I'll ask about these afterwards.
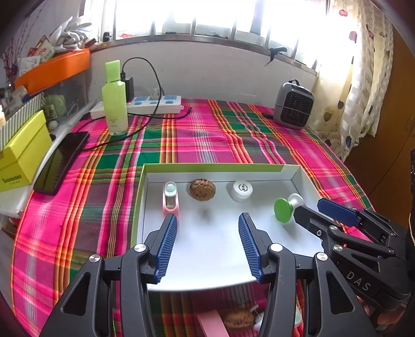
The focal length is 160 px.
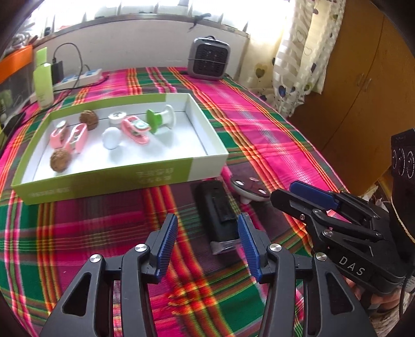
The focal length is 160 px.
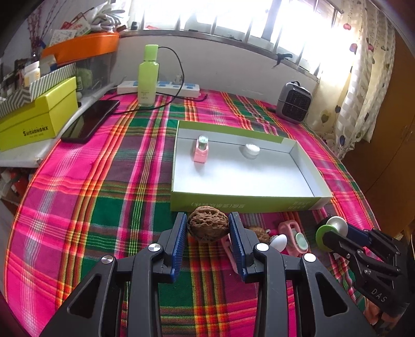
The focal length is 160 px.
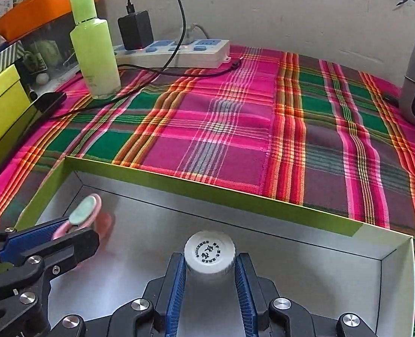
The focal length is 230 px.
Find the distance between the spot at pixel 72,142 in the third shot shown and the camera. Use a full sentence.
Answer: The distance between the lens and the spot at pixel 72,142 in the third shot shown is 210mm.
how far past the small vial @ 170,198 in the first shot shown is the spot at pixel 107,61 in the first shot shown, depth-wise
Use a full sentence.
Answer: The difference in camera distance, the spot at pixel 107,61 in the first shot shown minus the small vial @ 170,198 in the first shot shown, is 189mm.
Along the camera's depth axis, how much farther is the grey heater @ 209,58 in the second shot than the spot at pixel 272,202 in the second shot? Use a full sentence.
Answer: From the camera, the grey heater @ 209,58 in the second shot is more distant than the spot at pixel 272,202 in the second shot by 228mm.
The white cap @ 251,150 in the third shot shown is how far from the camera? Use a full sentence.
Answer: The z-distance from the camera to the white cap @ 251,150 in the third shot shown is 253mm.
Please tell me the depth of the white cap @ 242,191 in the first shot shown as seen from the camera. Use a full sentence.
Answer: The distance from the camera to the white cap @ 242,191 in the first shot shown comes out to 199mm.
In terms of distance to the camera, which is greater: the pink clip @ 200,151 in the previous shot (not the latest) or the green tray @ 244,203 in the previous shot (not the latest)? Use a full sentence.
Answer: Of the pink clip @ 200,151 in the previous shot (not the latest) and the green tray @ 244,203 in the previous shot (not the latest), the one farther from the camera is the pink clip.
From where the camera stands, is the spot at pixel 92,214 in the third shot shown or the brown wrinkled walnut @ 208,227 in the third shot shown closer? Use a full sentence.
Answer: Comparing the spot at pixel 92,214 in the third shot shown and the brown wrinkled walnut @ 208,227 in the third shot shown, the smaller distance from the camera belongs to the brown wrinkled walnut @ 208,227 in the third shot shown.
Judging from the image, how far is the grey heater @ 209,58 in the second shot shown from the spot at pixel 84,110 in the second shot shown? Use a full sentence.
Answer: A string stretched from the grey heater @ 209,58 in the second shot shown to the spot at pixel 84,110 in the second shot shown would measure 364mm.
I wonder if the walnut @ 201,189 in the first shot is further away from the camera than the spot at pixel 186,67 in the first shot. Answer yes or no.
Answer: no
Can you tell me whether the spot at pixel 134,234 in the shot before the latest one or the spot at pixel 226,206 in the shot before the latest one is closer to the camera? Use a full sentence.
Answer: Of the spot at pixel 134,234 in the shot before the latest one and the spot at pixel 226,206 in the shot before the latest one, the one in front from the camera's view is the spot at pixel 134,234 in the shot before the latest one.
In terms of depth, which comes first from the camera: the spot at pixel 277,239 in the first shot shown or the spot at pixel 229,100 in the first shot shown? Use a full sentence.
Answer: From the camera's viewpoint, the closer of the spot at pixel 277,239 in the first shot shown and the spot at pixel 229,100 in the first shot shown is the spot at pixel 277,239 in the first shot shown.
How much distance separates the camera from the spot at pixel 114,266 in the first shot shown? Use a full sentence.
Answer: The distance from the camera to the spot at pixel 114,266 in the first shot shown is 64mm.
